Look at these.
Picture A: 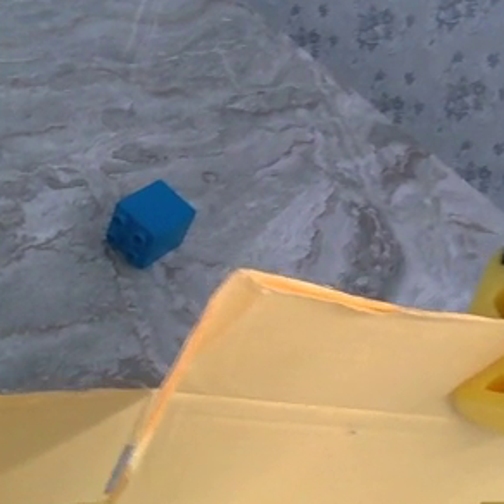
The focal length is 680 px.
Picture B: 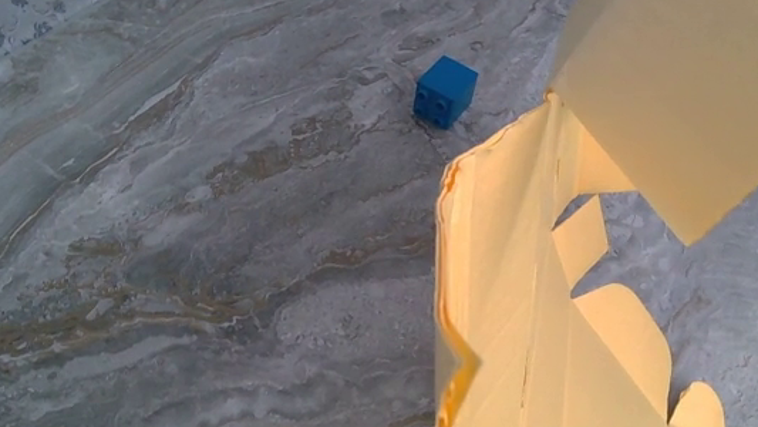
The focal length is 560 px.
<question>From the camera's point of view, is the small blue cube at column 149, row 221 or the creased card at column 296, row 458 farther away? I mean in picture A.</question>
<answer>The small blue cube</answer>
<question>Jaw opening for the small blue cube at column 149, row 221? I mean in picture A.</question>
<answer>5.1 cm</answer>
